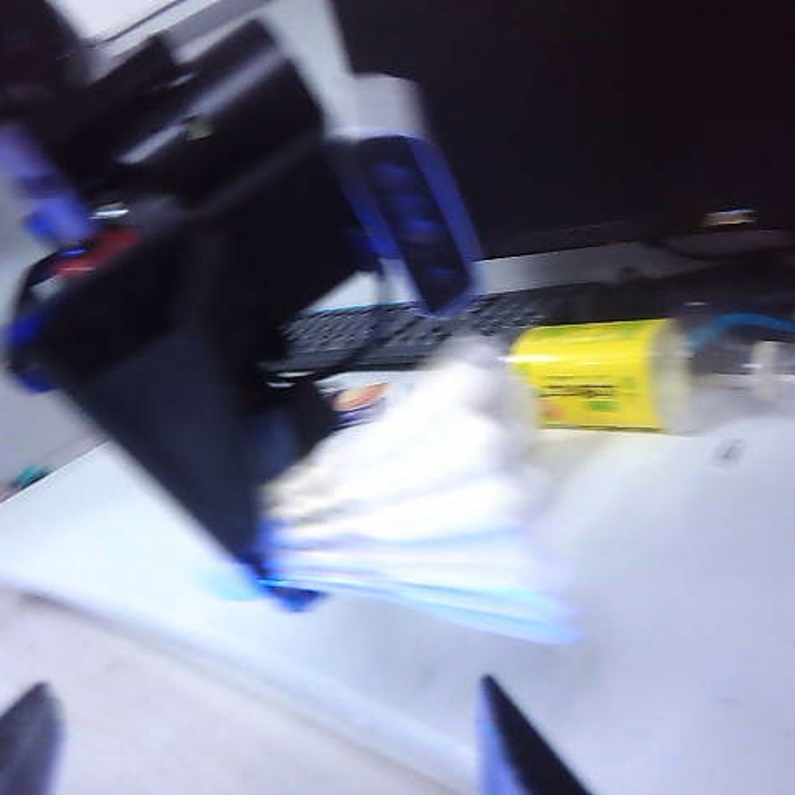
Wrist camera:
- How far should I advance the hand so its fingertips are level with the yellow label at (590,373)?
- 32.3 centimeters
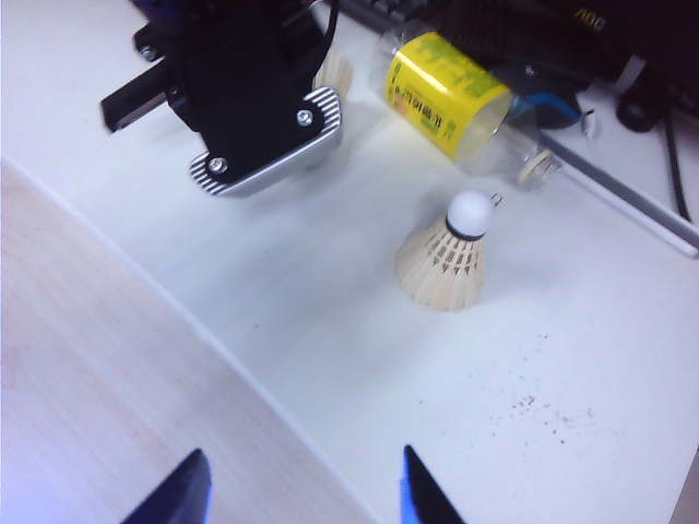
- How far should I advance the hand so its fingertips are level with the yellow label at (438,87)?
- 32.7 centimeters
